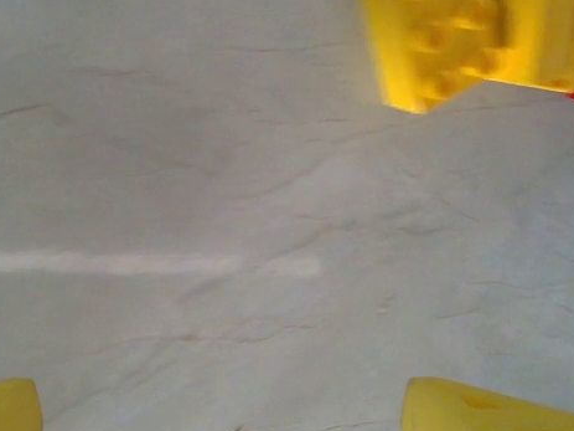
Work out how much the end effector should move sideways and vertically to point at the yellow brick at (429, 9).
0.063 metres right / 0.065 metres up
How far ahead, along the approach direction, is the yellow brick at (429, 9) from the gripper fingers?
0.089 metres
